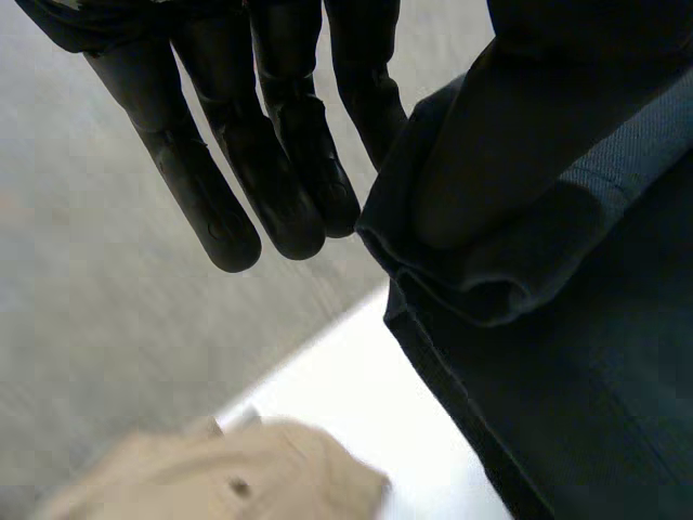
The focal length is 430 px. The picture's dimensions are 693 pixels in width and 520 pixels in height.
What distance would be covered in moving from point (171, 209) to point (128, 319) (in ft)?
0.599

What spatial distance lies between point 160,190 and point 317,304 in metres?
0.330

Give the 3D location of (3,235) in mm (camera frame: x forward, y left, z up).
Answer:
(571, 466, 38)

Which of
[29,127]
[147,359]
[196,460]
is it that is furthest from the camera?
[147,359]

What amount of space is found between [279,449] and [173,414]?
34.2 centimetres

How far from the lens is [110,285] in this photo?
63.9cm

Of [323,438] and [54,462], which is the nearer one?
[323,438]

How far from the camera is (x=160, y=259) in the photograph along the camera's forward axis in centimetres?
66.5

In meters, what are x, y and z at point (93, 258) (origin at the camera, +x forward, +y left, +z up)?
(0.624, 0.375, 0.008)

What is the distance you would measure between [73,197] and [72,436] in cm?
36.0

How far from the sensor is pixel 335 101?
753mm

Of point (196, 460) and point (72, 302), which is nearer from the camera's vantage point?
point (196, 460)

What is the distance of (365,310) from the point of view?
0.763 meters

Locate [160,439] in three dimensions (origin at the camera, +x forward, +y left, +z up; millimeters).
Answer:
(458, 202, -191)

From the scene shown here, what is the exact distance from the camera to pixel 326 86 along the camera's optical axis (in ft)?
2.432

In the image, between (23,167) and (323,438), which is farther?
(23,167)

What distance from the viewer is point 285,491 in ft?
1.337

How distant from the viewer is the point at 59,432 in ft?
2.079

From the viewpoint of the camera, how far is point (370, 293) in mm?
834

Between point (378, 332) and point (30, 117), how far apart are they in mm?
579

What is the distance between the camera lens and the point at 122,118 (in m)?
0.617

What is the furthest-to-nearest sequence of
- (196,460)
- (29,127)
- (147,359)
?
(147,359) > (29,127) > (196,460)

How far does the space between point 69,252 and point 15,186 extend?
10.8 centimetres
